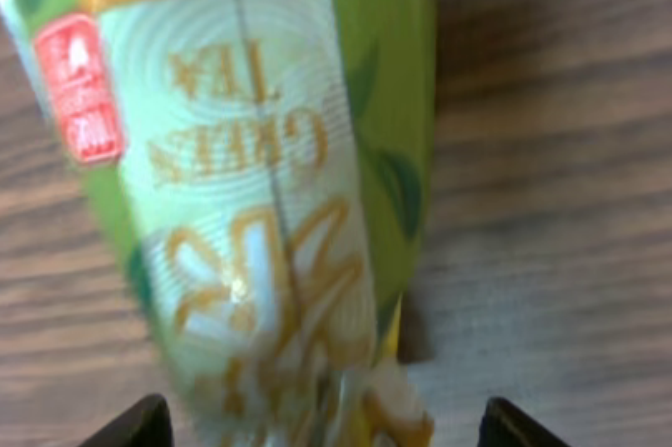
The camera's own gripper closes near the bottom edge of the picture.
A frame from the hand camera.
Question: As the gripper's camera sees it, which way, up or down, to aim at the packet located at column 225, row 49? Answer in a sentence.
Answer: Go up.

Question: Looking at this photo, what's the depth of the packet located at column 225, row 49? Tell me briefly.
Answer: Roughly 56 millimeters.

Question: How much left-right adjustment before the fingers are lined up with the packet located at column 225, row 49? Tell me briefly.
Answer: About 10 millimeters to the left, I think.

